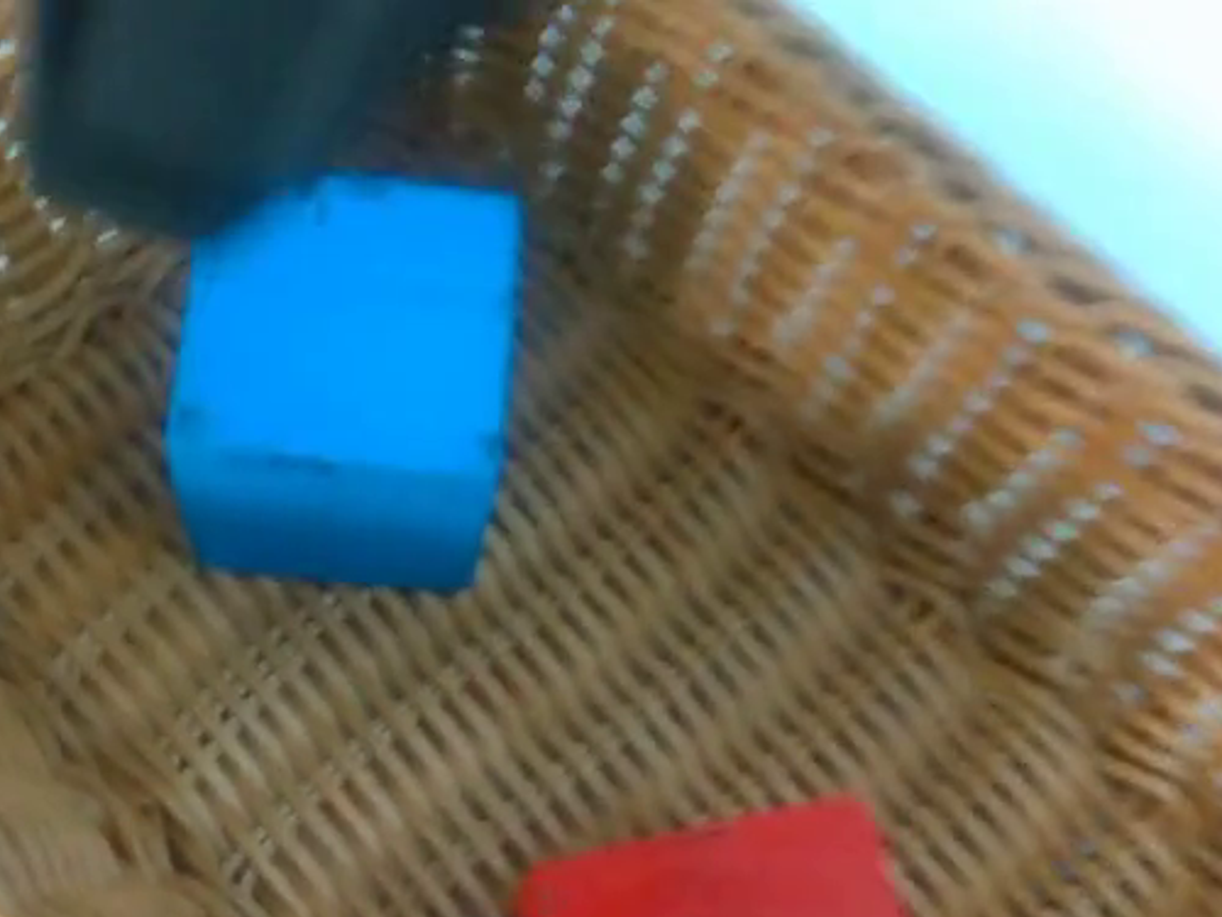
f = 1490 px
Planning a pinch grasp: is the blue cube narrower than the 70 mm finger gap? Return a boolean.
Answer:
True
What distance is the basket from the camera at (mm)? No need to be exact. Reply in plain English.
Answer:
Roughly 273 mm from the viewpoint.
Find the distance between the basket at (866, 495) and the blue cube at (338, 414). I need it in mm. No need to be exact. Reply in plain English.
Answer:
Around 106 mm.
